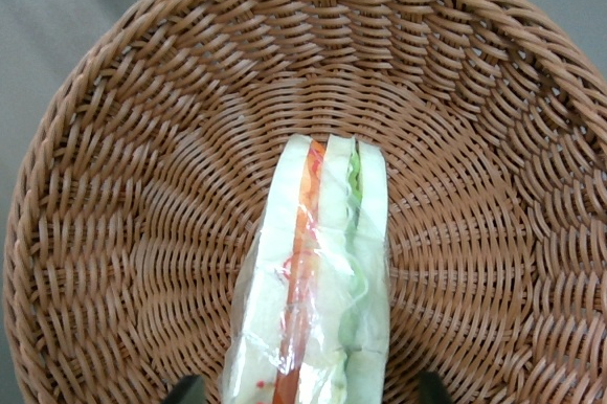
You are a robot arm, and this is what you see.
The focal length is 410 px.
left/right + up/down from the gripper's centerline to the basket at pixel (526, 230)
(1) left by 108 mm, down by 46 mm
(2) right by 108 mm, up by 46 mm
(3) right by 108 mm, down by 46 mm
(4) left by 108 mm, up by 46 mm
2
